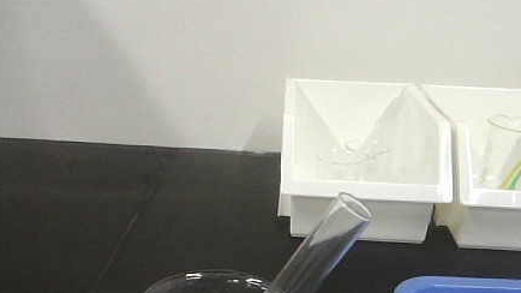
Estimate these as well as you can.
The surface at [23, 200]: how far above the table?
0.0 cm
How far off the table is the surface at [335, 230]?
14.3 cm
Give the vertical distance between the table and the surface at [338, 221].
14.7 cm
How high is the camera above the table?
25.0 cm
